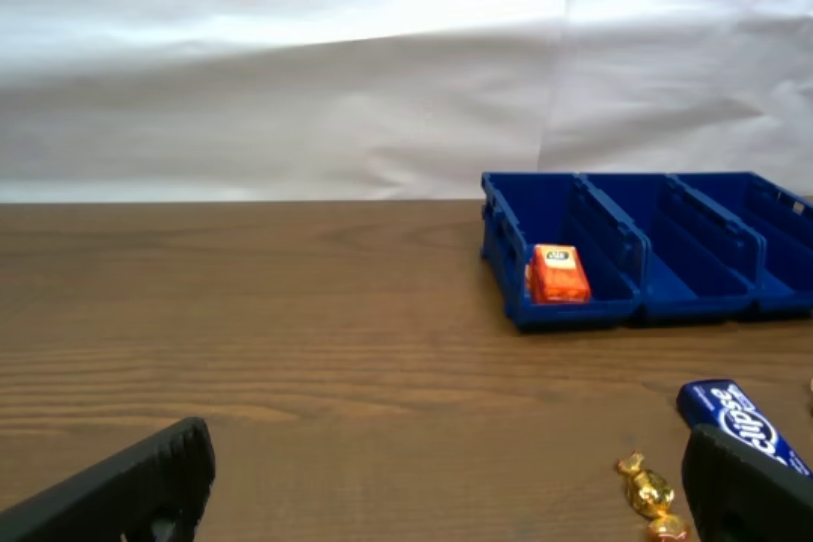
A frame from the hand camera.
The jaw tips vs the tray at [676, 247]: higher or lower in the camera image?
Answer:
The jaw tips are lower in the camera image.
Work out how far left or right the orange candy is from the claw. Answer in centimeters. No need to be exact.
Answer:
8cm to the right, roughly.
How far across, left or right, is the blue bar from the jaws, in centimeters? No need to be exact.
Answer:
Roughly 17cm to the right for the blue bar.
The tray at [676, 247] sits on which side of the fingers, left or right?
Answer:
Right, no doubt.
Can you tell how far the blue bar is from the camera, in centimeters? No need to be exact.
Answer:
Somewhere near 29cm.
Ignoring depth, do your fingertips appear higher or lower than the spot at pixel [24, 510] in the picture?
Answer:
The fingertips are higher in the picture.
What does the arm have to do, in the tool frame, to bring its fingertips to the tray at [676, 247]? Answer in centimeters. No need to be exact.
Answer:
Move the gripper 21cm to the right, 12cm down and 38cm forward.
